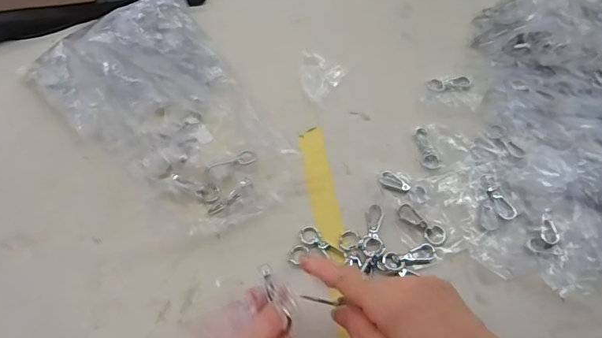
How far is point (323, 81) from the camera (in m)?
0.48
